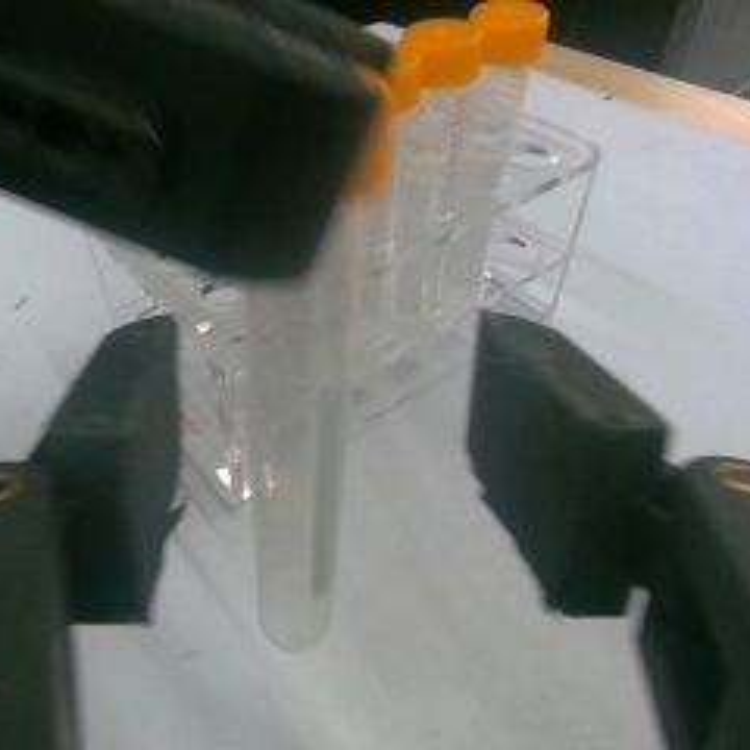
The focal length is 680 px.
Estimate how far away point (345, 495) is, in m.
0.219
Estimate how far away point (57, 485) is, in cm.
7.5
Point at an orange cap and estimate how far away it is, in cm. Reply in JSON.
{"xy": [520, 32], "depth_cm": 17.6}
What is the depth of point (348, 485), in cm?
22.2
